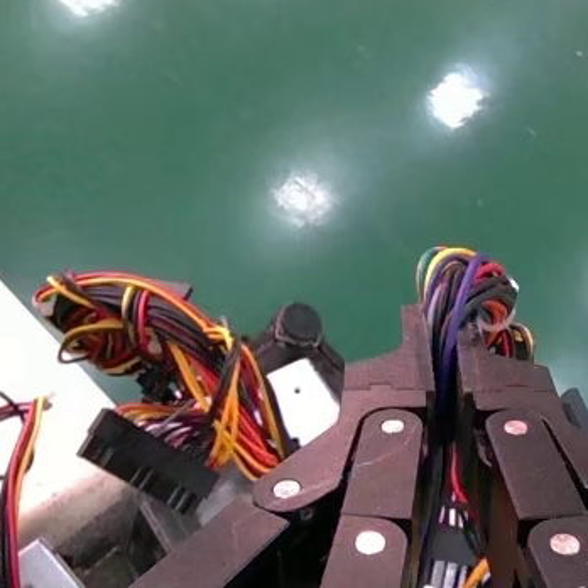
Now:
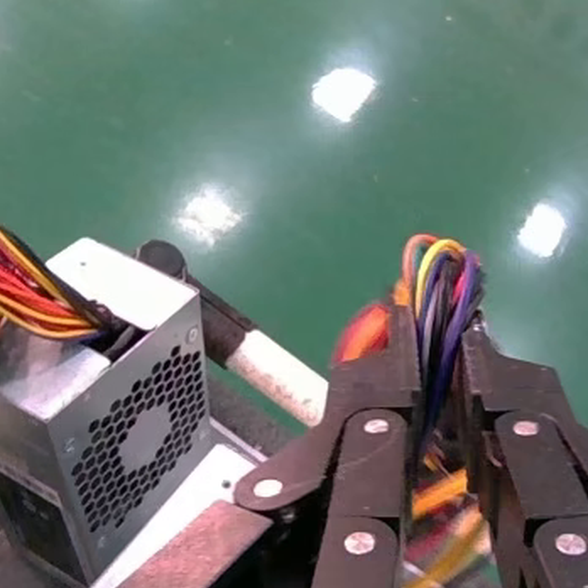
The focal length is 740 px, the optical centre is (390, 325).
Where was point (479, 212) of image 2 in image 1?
[572, 251]
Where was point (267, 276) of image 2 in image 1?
[358, 282]
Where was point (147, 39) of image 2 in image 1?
[283, 33]
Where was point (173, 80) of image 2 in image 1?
[300, 76]
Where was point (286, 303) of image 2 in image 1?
[371, 312]
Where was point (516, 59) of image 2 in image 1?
out of view
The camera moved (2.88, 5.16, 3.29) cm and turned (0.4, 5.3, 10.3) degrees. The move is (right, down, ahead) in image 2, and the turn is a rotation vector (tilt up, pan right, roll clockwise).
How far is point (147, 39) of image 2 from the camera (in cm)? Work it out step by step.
In image 1: (283, 33)
Lens distortion: small
Corrected for the turn = (283, 33) rotated by (-0.4, -5.3, -10.3) degrees = (161, 63)
Parallax in y = 63 - 39 = 24 px
Pixels from centre = 63 - 325 = -262 px
Depth = (focal length * move down - pixels from centre * move ahead) / parallax = (740 * 5.16 - (-262) * 3.29) / 24 = (3818.4 - (-861.98)) / 24 = 4680.38 / 24 = 195.0 cm
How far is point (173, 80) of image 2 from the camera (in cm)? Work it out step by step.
In image 1: (300, 76)
Lens distortion: small
Corrected for the turn = (300, 76) rotated by (-0.4, -5.3, -10.3) degrees = (187, 104)
Parallax in y = 104 - 80 = 24 px
Pixels from centre = 104 - 325 = -221 px
Depth = (focal length * move down - pixels from centre * move ahead) / parallax = (740 * 5.16 - (-221) * 3.29) / 24 = (3818.4 - (-727.09)) / 24 = 4545.49 / 24 = 189.4 cm
